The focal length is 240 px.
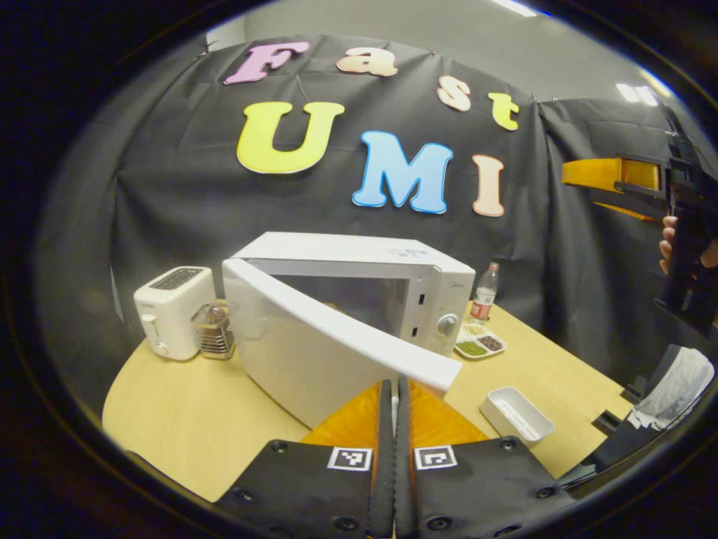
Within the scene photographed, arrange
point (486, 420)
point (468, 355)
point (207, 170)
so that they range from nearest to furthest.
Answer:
point (486, 420) < point (468, 355) < point (207, 170)

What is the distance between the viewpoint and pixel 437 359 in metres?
0.144

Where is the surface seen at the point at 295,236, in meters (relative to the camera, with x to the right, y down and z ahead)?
(-0.154, -0.090, 0.554)

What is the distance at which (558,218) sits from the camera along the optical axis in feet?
2.568

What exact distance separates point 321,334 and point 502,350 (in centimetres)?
58.4

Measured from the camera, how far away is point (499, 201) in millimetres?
861

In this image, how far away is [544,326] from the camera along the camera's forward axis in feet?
2.985

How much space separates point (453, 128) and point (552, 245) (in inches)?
29.53

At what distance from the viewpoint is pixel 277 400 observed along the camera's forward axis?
1.067 ft

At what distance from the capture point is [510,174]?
2.792 feet

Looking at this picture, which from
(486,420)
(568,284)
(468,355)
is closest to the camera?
(486,420)

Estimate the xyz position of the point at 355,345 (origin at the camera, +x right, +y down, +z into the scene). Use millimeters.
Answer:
(-3, 60, 161)

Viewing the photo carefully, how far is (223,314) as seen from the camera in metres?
0.476

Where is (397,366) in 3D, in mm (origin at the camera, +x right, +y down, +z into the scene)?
(23, 71, 141)

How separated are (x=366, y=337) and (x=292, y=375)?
0.133 m

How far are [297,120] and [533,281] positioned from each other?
125.1 centimetres

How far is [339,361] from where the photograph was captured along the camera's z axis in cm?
17.4

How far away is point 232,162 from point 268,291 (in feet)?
2.105

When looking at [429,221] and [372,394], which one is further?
[429,221]

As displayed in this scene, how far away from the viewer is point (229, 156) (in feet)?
1.975

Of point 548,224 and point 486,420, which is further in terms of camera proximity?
point 548,224

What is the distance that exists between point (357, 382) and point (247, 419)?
0.996ft

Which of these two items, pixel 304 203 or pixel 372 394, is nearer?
pixel 372 394
